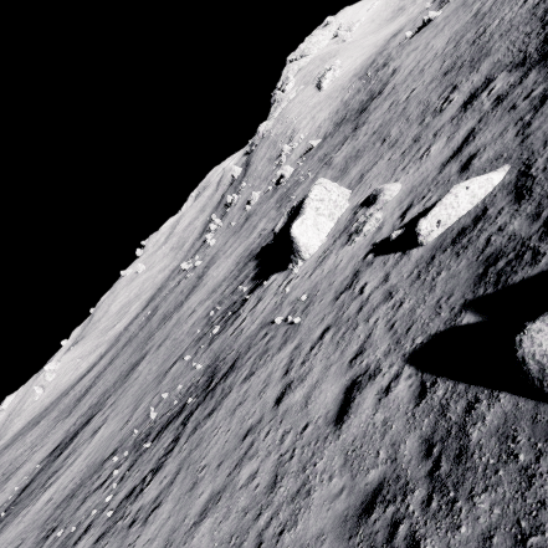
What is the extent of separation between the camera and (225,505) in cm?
967

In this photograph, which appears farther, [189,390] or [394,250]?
[189,390]

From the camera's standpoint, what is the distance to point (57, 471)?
28174mm

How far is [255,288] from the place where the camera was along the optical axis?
81.2ft

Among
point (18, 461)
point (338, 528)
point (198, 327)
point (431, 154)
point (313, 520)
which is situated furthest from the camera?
point (18, 461)

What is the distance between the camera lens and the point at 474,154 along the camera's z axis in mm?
14056

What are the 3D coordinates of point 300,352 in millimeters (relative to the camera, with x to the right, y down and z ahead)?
(891, 2626, 12950)

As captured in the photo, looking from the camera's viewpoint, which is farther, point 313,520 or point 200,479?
point 200,479

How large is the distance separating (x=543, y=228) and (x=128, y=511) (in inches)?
609

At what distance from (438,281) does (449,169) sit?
6.90 m

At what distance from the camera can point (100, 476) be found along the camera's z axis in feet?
64.4

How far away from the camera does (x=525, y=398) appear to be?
5541mm

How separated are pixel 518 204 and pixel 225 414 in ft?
36.2

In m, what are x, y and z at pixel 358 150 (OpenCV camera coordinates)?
(7.04, -9.97, 33.15)

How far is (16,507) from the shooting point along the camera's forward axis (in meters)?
29.3

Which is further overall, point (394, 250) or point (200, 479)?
point (394, 250)

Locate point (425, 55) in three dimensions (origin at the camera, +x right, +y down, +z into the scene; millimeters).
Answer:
(15257, -21637, 40548)

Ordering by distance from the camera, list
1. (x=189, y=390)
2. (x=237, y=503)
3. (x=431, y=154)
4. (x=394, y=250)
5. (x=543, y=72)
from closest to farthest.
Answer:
(x=237, y=503)
(x=394, y=250)
(x=543, y=72)
(x=431, y=154)
(x=189, y=390)

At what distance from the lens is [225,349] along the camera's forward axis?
19641mm

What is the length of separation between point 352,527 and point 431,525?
5.10ft

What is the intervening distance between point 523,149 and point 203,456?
13576 millimetres

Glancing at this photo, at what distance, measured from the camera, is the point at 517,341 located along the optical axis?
585 centimetres

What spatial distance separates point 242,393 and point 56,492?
58.2 feet
